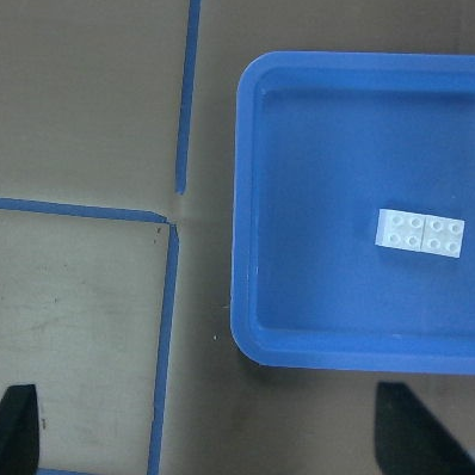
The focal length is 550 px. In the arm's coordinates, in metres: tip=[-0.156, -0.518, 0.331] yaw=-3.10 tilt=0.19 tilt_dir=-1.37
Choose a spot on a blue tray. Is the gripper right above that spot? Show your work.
Blue tray: at (347, 135)
Where the gripper would land: (195, 281)
Offset right in the picture ≈ 0.139 m
Offset up in the picture ≈ 0.128 m
Picture right, in the arm's axes = (cos(yaw), sin(yaw)) = (cos(-3.10), sin(-3.10)) = (-0.999, -0.042)
Picture up, in the arm's axes = (-sin(yaw), cos(yaw)) = (0.042, -0.999)
Move = offset right × picture right + offset up × picture up = 0.139 × (-0.999, -0.042) + 0.128 × (0.042, -0.999) = (-0.133, -0.134) m
Target = tip + move = (-0.156, -0.518) + (-0.133, -0.134) = (-0.289, -0.652) m
Distance to move = √((-0.133)² + (-0.134)²) = 0.189 m
Lined up (within 0.02 m)? 0.189 ≥ 0.02, so no
